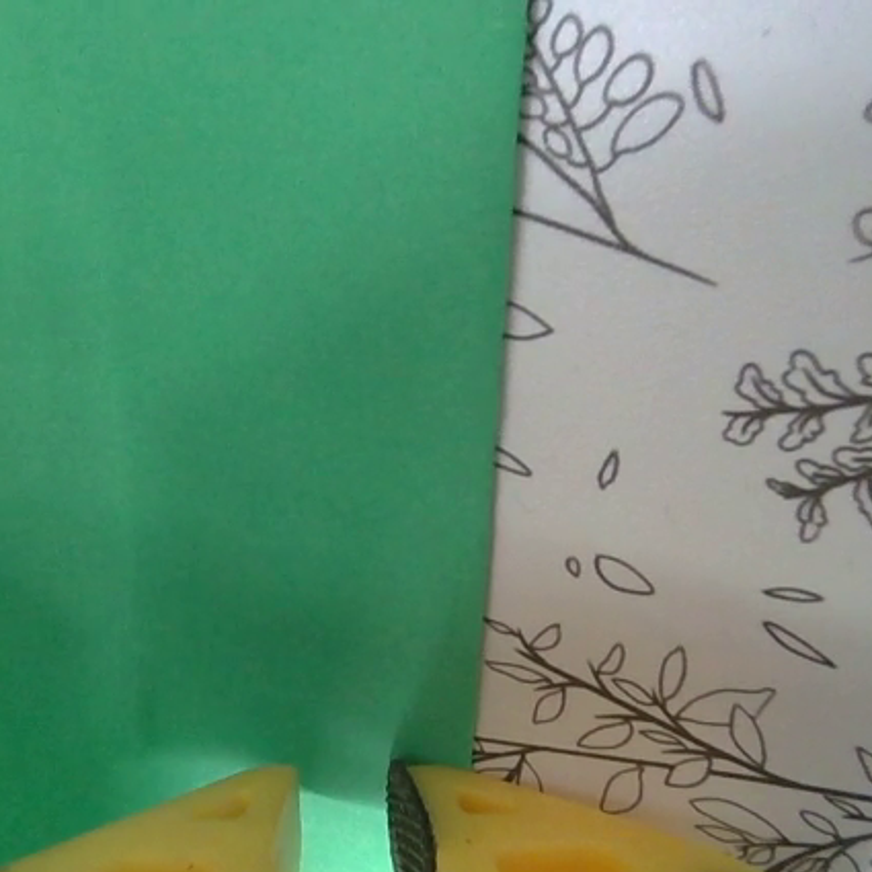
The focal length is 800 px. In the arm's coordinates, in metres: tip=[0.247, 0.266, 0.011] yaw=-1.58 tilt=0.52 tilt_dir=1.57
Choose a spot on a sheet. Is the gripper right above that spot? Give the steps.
Sheet: at (97, 411)
Spot straight below the gripper: (356, 797)
Offset right in the picture ≈ -0.031 m
Offset up in the picture ≈ 0.043 m
Picture right, in the arm's axes = (cos(yaw), sin(yaw)) = (cos(-1.58), sin(-1.58)) = (-0.009, -1.000)
Picture up, in the arm's axes = (-sin(yaw), cos(yaw)) = (1.000, -0.009)
Move = offset right × picture right + offset up × picture up = -0.031 × (-0.009, -1.000) + 0.043 × (1.000, -0.009) = (0.043, 0.031) m
Goal = tip + move = (0.247, 0.266) + (0.043, 0.031) = (0.290, 0.297) m
Distance to move = √(0.043² + 0.031²) = 0.053 m
Lined up (within 0.02 m)? 0.053 ≥ 0.02, so no
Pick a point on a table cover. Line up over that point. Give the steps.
Table cover: at (751, 411)
Spot straight below the gripper: (356, 797)
Offset right in the picture ≈ 0.033 m
Offset up in the picture ≈ 0.052 m
Picture right, in the arm's axes = (cos(yaw), sin(yaw)) = (cos(-1.58), sin(-1.58)) = (-0.009, -1.000)
Picture up, in the arm's axes = (-sin(yaw), cos(yaw)) = (1.000, -0.009)
Move = offset right × picture right + offset up × picture up = 0.033 × (-0.009, -1.000) + 0.052 × (1.000, -0.009) = (0.052, -0.033) m
Goal = tip + move = (0.247, 0.266) + (0.052, -0.033) = (0.299, 0.233) m
Distance to move = √(0.052² + (-0.033)²) = 0.062 m
Lined up already (within 0.02 m)? 0.062 ≥ 0.02, so no
